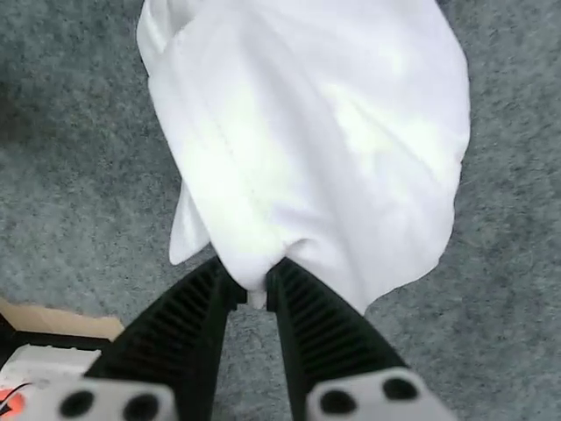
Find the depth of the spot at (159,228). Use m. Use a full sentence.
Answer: The estimated depth of the spot at (159,228) from the camera is 0.222m.
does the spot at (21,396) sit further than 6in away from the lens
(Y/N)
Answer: Y
